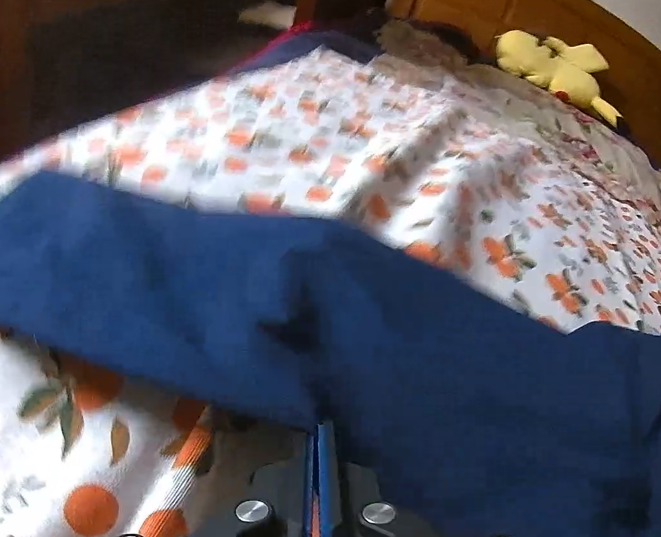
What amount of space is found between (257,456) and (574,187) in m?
0.679

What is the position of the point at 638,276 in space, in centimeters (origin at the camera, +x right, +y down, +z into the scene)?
(42.7, -0.9, 43.4)

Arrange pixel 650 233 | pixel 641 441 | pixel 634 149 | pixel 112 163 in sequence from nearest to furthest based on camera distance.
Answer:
1. pixel 641 441
2. pixel 112 163
3. pixel 650 233
4. pixel 634 149

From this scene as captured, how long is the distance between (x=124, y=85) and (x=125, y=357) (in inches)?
40.50

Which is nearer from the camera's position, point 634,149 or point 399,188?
point 399,188

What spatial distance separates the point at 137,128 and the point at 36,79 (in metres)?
0.596

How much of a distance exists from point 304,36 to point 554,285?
0.732 m

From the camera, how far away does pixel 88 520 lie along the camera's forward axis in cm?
10.5

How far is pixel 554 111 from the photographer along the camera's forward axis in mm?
1029

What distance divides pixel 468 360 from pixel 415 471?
6.6 centimetres

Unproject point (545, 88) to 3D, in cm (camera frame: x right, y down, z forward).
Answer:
(72.0, -64.2, 111.4)

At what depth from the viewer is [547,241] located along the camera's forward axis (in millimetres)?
385

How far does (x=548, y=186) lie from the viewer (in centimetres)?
52.8

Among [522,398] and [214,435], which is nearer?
[214,435]

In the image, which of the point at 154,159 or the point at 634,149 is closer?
the point at 154,159

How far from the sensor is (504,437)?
16.6 centimetres

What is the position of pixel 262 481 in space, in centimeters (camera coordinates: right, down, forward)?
(-1.6, 5.0, 8.3)

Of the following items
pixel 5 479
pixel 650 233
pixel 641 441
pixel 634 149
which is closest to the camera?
pixel 5 479

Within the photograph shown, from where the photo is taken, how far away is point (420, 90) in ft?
2.400

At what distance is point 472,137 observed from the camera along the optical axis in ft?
1.781

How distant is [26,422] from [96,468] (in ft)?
0.156

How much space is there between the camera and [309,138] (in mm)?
417

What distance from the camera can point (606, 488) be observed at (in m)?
0.157
